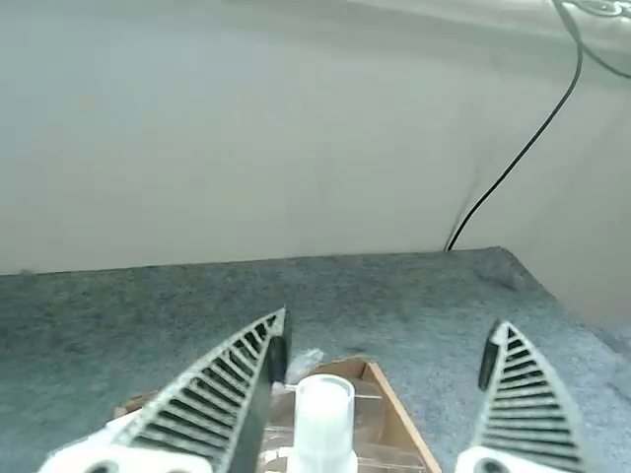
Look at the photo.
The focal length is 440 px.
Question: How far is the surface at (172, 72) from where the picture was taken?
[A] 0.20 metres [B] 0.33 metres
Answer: B

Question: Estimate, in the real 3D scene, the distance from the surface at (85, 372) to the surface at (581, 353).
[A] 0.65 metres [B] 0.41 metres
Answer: B

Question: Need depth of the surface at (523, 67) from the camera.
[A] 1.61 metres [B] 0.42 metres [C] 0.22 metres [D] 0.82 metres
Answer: B

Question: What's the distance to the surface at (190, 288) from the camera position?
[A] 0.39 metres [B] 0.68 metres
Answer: A

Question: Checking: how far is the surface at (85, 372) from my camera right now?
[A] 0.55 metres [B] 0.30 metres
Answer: B

